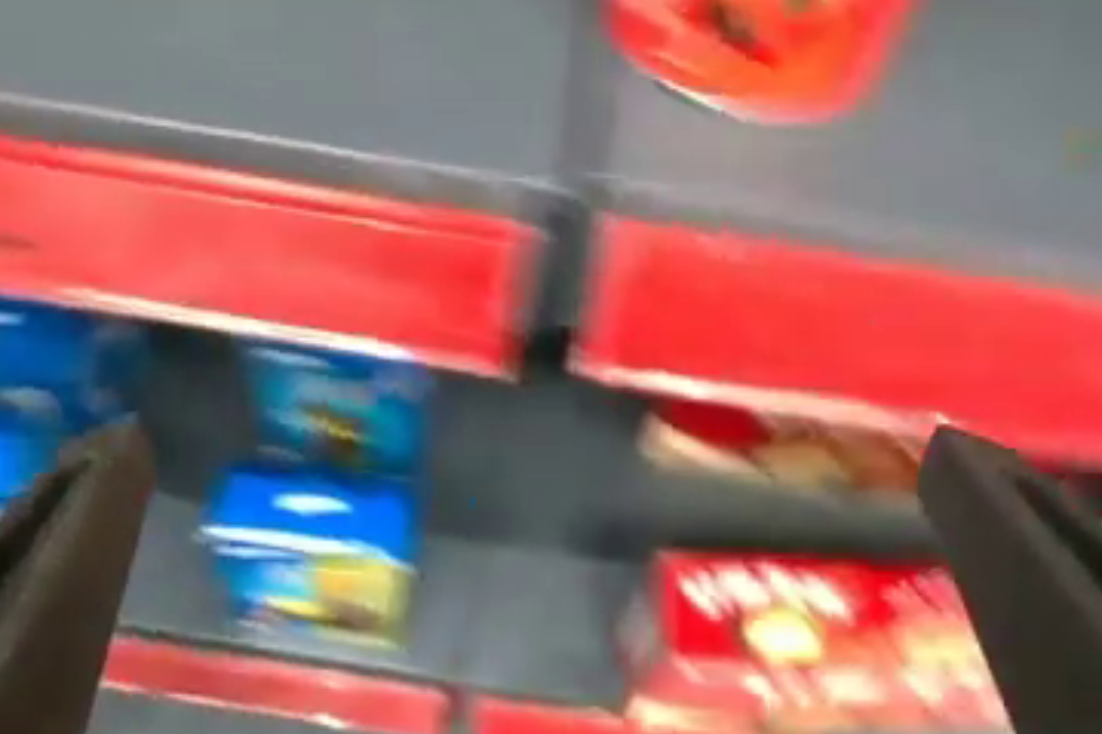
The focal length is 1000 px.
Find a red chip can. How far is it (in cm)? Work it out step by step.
Pixel: (768, 4)
Opposite edges: (612, 27), (900, 27)
Size in the image = 900 − 612 = 288 px
Actual size ≈ 7.4 cm
Depth = focal length × actual size ÷ size in the image = 1000 × 7.4 ÷ 288 = 25.7 cm
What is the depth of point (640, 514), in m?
0.687
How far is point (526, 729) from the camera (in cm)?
64.0
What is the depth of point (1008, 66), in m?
0.279
